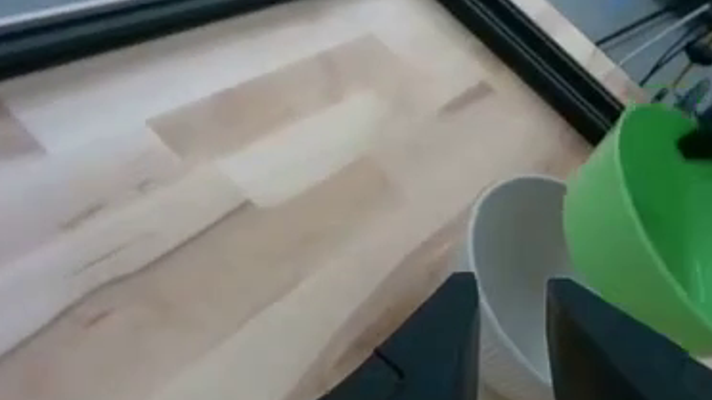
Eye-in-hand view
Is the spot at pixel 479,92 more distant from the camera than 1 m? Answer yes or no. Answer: no
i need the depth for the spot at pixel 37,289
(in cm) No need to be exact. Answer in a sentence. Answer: Seen from the camera, the spot at pixel 37,289 lies at a depth of 30 cm.
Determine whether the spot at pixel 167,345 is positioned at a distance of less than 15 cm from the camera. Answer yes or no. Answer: no
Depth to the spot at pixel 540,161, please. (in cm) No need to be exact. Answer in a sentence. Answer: In camera coordinates, the spot at pixel 540,161 has a depth of 52 cm.
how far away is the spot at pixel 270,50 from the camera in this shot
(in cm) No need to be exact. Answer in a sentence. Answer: The distance between the lens and the spot at pixel 270,50 is 46 cm.
